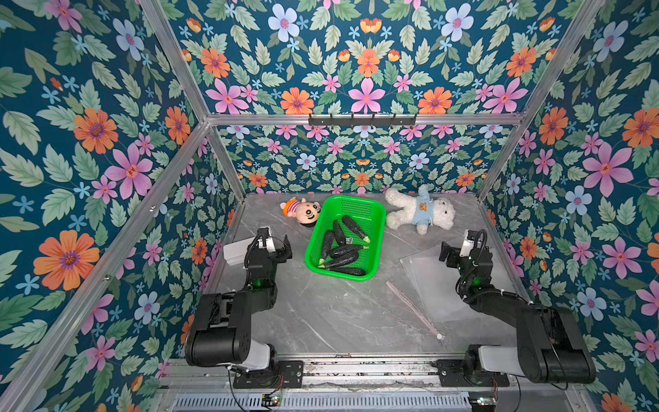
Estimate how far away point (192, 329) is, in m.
0.452
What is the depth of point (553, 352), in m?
0.438
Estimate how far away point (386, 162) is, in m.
1.129
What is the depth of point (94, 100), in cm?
56.0
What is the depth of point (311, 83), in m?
0.860
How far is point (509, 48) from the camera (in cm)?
77.9
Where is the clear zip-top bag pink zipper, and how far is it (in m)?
(420, 314), 0.861 m
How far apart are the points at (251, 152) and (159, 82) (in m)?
0.384
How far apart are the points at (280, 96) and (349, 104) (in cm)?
24.7
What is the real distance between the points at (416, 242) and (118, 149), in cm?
99.6
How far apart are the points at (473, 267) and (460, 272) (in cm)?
9.6
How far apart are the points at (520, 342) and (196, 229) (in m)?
1.023
